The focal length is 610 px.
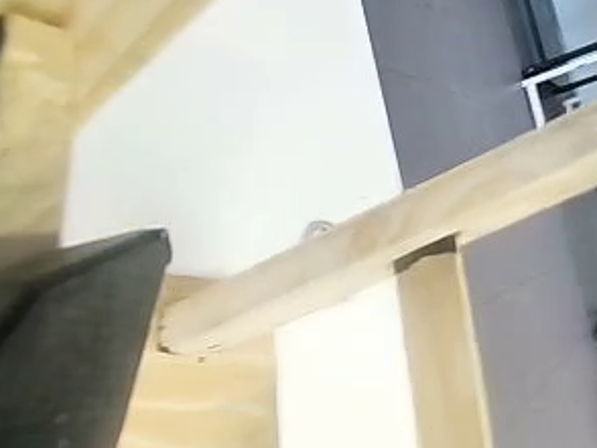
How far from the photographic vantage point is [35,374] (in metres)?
0.072

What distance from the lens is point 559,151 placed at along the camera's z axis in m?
0.136

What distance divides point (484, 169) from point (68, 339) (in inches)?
4.21

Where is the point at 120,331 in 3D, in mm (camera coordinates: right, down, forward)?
(-23, 14, 91)

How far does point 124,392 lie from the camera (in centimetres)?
9.3

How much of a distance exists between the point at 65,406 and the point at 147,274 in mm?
24

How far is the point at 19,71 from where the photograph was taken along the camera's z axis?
97 mm

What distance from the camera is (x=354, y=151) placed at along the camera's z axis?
0.403 m

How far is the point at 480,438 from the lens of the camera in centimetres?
16.5

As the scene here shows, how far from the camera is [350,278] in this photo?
186 millimetres

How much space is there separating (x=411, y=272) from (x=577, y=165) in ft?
0.189

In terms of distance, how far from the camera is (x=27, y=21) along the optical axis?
0.324 ft

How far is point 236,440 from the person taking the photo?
0.293 metres

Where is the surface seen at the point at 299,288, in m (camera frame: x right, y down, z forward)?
(0.001, 0.020, 0.196)

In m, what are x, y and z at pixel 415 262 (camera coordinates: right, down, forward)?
(0.033, 0.011, 0.171)
